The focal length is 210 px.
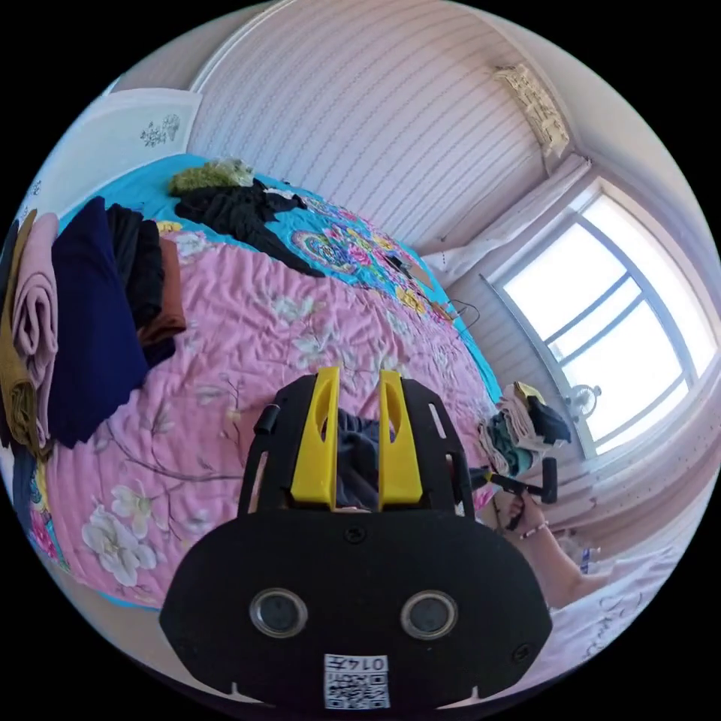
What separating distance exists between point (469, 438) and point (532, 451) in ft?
1.08

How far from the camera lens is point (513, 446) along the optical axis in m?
0.68

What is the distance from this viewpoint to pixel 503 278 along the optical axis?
187.1cm

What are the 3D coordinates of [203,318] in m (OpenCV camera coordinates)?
(-0.330, -0.099, 0.350)

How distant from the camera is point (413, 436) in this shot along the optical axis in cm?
8.0

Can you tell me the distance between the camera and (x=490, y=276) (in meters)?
1.88

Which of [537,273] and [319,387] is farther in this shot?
[537,273]

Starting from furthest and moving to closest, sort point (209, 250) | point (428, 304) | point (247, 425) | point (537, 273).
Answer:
point (537, 273) > point (428, 304) > point (209, 250) > point (247, 425)

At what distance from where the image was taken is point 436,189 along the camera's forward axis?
1.40m

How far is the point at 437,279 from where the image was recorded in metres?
2.06

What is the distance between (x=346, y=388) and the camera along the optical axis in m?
0.50

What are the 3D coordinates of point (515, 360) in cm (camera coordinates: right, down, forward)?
(136.5, -5.4, 162.4)

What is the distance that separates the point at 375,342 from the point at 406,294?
1.906 feet

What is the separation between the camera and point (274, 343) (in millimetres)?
438

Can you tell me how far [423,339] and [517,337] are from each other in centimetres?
137.2

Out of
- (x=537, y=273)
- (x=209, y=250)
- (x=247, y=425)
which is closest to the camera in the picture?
(x=247, y=425)

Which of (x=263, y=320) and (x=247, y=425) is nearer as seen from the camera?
(x=247, y=425)

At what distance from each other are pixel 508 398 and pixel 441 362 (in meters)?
0.36

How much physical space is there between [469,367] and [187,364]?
46.31 inches

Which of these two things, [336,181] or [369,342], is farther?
[336,181]

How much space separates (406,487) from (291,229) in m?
1.04

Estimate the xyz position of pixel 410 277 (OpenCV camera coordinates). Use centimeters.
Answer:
(29.9, -59.0, 130.2)

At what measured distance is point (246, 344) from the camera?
1.285 feet
